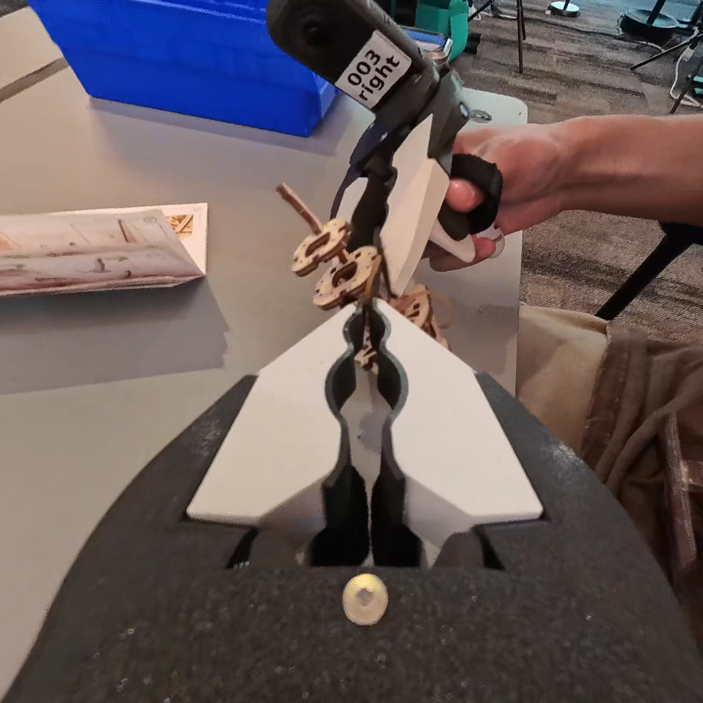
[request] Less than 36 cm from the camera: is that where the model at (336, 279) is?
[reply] Yes.
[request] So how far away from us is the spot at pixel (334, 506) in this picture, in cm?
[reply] 7 cm.
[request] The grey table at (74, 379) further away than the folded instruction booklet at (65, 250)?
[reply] Yes.
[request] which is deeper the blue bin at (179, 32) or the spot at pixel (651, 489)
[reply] The blue bin at (179, 32).
